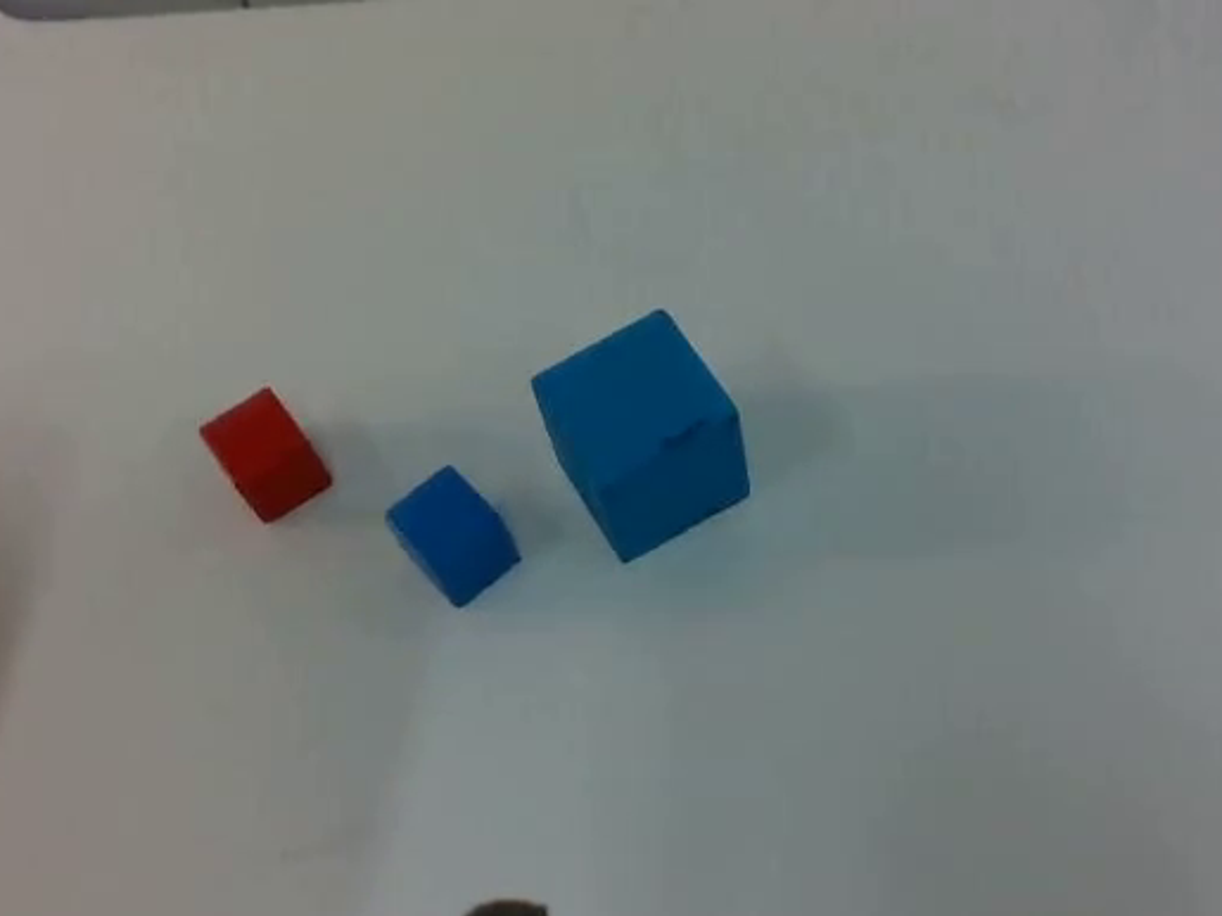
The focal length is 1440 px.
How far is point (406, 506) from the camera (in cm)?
46.5
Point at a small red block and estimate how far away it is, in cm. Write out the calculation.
Location: (257, 440)
Opposite edges: (235, 409), (299, 504)
Span in the image = √((299 − 235)² + (504 − 409)²) = 115 px
Physical span ≈ 3.8 cm
Depth = focal length × physical span ÷ span in the image = 1440 × 3.8 ÷ 115 = 47.6 cm
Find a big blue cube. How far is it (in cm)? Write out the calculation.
Location: (641, 421)
Opposite edges: (597, 344), (697, 522)
Span in the image = √((697 − 597)² + (522 − 344)²) = 204 px
Physical span ≈ 6.6 cm
Depth = focal length × physical span ÷ span in the image = 1440 × 6.6 ÷ 204 = 46.6 cm
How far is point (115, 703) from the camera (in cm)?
48.2
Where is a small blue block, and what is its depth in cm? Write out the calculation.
Location: (452, 532)
Opposite edges: (415, 487), (493, 583)
Span in the image = √((493 − 415)² + (583 − 487)²) = 124 px
Physical span ≈ 4.0 cm
Depth = focal length × physical span ÷ span in the image = 1440 × 4.0 ÷ 124 = 46.5 cm
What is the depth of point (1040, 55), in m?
0.55
